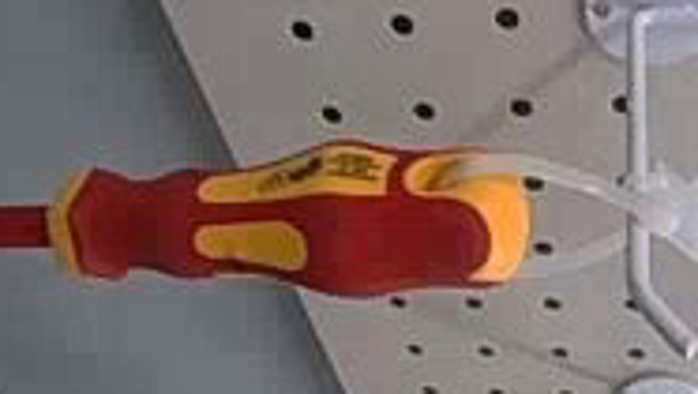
depth from camera for pixel <410, 16>
(in inches) 8.6 inches
I want to know how far pixel <504, 268> is from the camera. (in inches) 6.0 inches
Estimate depth: pixel <189, 234>. (in inches) 6.8 inches
